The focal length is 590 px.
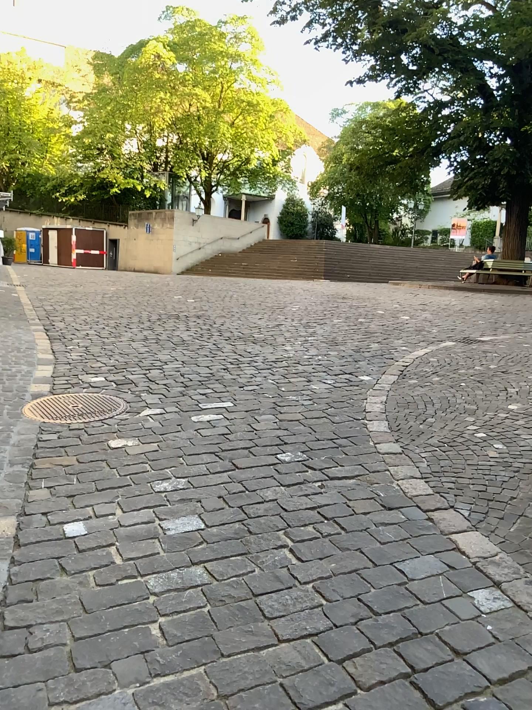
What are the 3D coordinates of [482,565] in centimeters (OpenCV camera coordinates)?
(93, 94, 253)

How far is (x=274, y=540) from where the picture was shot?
2.63m

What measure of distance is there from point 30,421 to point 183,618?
233 centimetres

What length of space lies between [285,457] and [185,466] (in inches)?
24.6

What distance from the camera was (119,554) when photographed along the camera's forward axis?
2.43m

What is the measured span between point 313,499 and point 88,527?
1130 mm

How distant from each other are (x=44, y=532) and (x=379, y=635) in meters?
1.46

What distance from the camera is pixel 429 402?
4.83 metres

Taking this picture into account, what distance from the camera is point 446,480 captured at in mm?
3361

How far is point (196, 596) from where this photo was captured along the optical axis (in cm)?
219

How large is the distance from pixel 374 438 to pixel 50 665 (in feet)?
8.75

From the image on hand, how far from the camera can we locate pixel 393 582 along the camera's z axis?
2375 millimetres

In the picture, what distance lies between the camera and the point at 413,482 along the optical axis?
334 cm

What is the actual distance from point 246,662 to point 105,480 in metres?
1.52

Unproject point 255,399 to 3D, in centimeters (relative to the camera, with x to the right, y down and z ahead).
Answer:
(-8, 42, 479)

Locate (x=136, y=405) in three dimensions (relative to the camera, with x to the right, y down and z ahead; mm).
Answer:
(-975, 435, 4457)

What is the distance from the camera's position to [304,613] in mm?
2139

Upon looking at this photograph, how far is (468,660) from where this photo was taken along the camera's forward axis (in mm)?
1973
